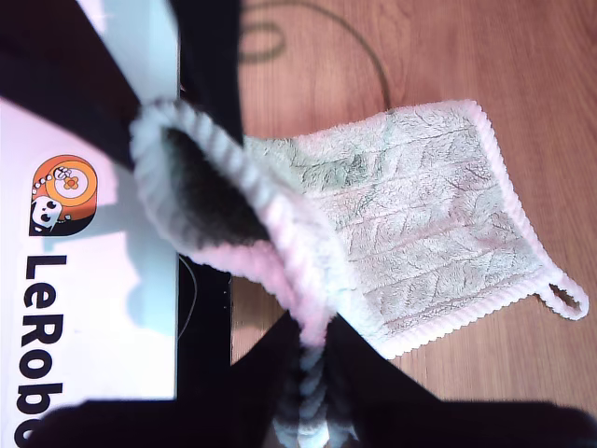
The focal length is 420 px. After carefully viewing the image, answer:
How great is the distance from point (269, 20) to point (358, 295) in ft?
0.634

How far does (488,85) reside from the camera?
1.006 feet

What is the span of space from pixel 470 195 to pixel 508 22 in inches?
5.81

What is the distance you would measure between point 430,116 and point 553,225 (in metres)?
0.117

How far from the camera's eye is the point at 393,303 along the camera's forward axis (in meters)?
0.251

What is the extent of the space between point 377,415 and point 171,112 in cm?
9.2

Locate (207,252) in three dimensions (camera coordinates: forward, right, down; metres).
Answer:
(0.126, -0.029, 0.008)

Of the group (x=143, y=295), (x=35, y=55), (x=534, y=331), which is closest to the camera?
(x=35, y=55)

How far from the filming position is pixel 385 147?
0.875 feet

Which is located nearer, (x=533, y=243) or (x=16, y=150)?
(x=16, y=150)

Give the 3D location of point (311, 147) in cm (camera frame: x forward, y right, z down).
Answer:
(25.7, 0.4, -4.8)

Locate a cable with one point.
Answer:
[281, 40]

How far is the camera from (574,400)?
27.4cm

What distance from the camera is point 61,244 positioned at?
0.789 ft

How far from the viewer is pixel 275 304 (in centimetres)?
25.5

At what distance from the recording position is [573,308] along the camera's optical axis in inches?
11.19

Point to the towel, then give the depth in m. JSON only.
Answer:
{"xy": [420, 225], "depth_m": 0.265}

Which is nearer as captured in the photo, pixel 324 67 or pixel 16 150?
pixel 16 150

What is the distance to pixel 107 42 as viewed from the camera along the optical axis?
26.7 centimetres
